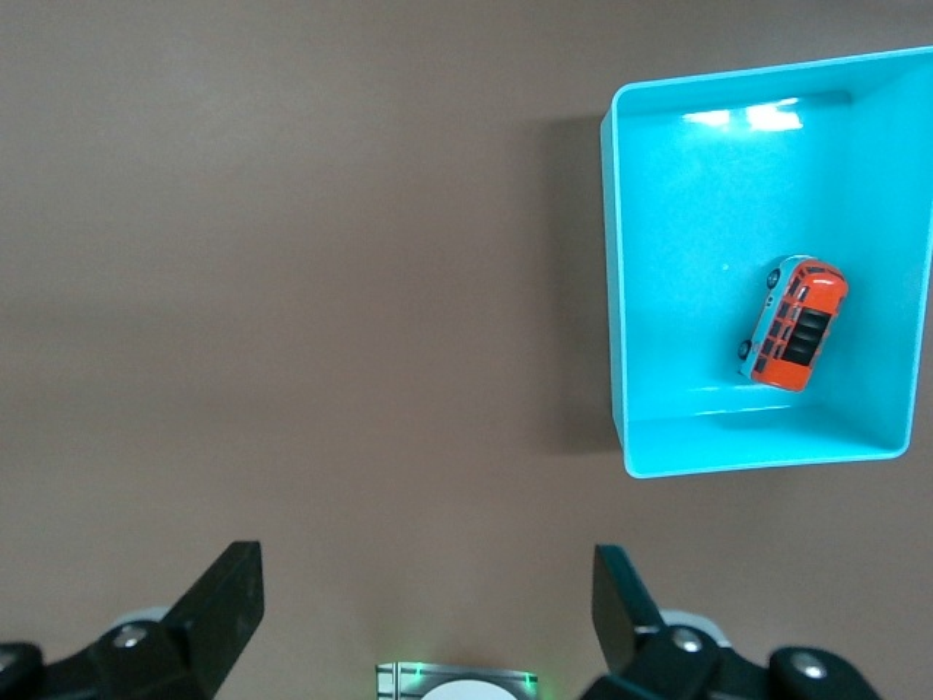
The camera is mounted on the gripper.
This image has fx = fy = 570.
Prompt: What is the remaining forward travel for the fingers to reach the blue box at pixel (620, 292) (inches)?
Response: 11.7

Prompt: If the gripper were to line up with the blue box, would it shift left or right?
Response: right

